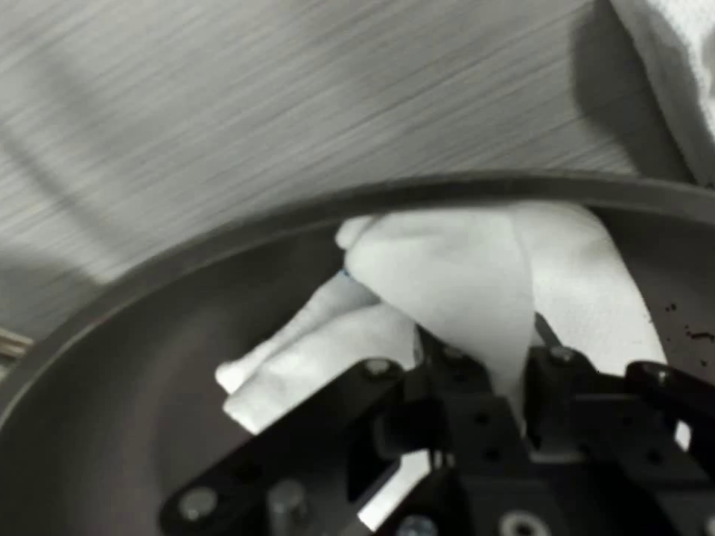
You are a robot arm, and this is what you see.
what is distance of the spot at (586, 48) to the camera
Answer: 0.160 meters
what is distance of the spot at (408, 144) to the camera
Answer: 0.174 meters
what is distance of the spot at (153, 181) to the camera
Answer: 0.180 meters
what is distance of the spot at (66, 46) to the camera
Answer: 0.161 meters
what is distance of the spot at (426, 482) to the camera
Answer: 0.093 meters
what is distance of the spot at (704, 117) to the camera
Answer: 0.153 meters
